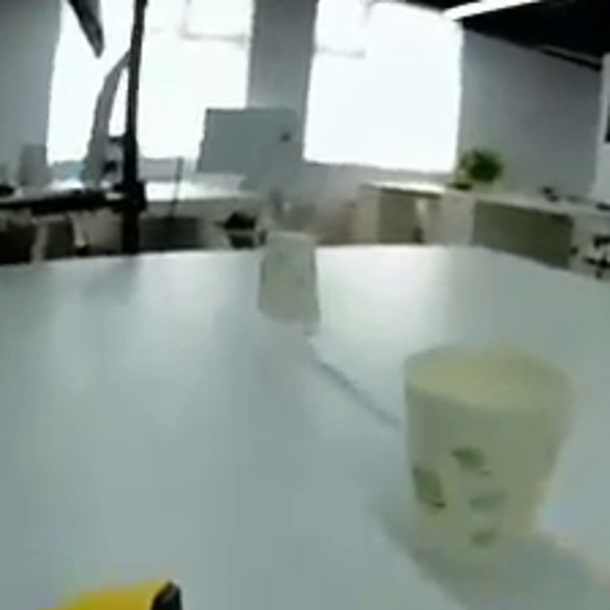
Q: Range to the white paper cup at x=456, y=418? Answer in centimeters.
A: Around 20.2 centimeters
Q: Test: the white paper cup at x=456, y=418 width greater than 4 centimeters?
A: Yep
